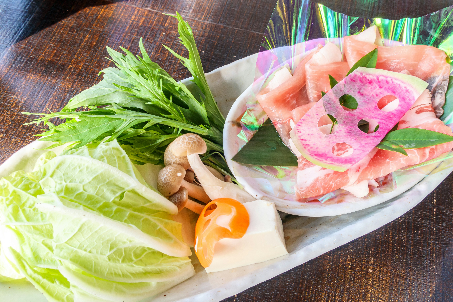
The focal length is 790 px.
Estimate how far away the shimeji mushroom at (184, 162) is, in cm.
48.9
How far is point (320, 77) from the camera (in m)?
0.481
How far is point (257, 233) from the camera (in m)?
0.469
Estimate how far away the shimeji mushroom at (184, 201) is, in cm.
48.4
